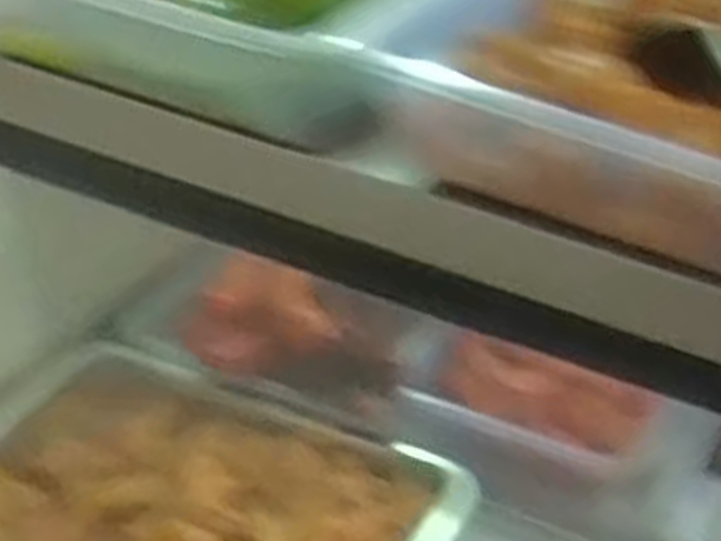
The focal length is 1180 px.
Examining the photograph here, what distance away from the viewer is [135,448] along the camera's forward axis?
1044mm

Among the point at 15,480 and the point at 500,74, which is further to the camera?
the point at 15,480

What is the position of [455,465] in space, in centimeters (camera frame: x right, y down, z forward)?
(8.0, 16.5, 100.0)

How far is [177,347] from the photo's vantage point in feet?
3.55

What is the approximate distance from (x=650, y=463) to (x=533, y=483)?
4.00 inches

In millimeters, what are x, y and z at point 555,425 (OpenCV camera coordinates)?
(166, 133, 1000)

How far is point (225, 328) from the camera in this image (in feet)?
3.52

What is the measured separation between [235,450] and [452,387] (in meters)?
0.19

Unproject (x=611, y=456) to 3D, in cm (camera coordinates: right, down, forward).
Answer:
(21.2, 15.9, 98.2)

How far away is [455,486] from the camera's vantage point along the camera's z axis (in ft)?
3.23

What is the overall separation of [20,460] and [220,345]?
0.18 metres

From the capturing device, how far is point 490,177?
1.646 feet

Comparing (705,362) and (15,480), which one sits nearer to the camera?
(705,362)

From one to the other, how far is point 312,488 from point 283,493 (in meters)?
0.02

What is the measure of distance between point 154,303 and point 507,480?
345 mm

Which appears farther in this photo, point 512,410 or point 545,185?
point 512,410

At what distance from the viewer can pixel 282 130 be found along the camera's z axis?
558 mm

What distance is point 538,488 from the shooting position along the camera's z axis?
0.99 m

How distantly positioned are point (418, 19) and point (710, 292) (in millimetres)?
210

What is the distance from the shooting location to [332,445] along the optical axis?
1014 millimetres

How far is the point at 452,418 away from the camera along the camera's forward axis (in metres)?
1.01
